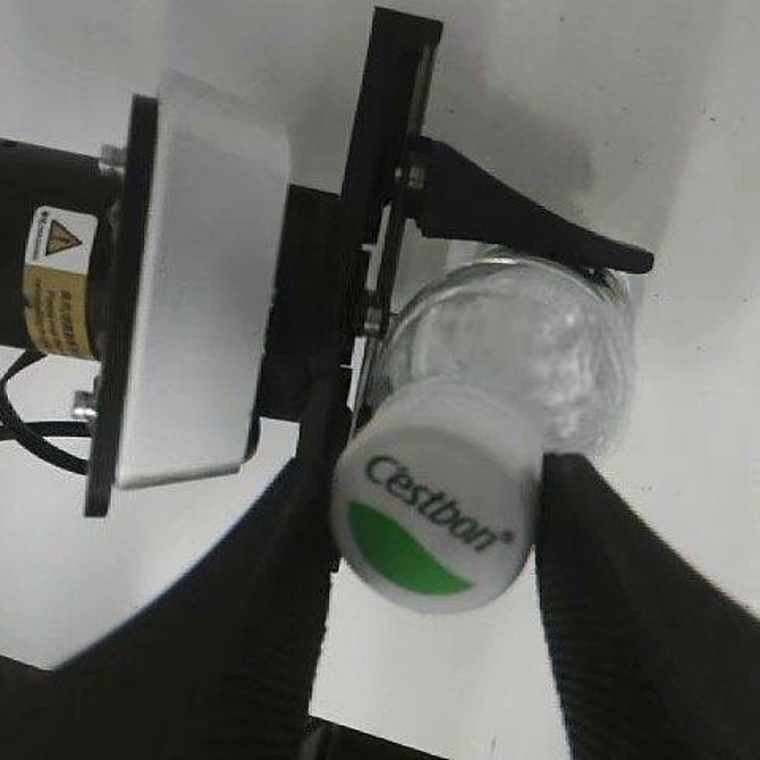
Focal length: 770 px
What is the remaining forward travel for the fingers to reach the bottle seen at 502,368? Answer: About 5.1 cm.
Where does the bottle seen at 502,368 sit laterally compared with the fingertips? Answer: Right: 1.5 cm.
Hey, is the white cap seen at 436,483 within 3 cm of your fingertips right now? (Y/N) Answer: Y.
